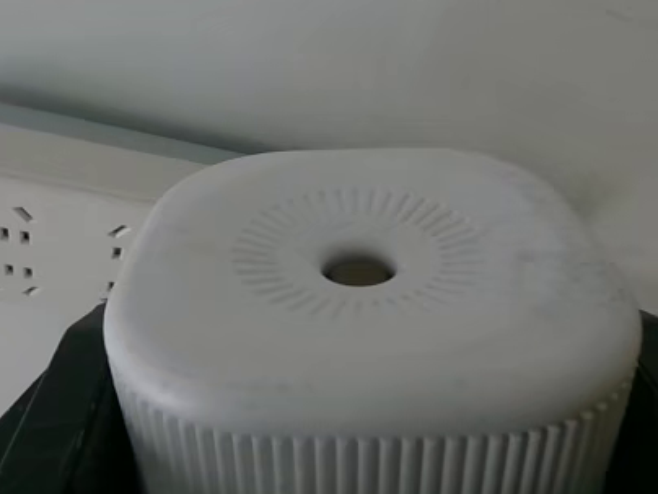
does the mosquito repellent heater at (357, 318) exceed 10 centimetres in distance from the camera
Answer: Nope
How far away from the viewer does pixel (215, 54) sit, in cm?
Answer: 17.2 centimetres
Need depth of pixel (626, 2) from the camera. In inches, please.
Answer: 6.3 inches
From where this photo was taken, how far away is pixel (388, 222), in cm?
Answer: 7.9 centimetres
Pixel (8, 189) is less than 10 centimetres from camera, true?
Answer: Nope
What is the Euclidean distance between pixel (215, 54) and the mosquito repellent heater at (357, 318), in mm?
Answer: 128 millimetres
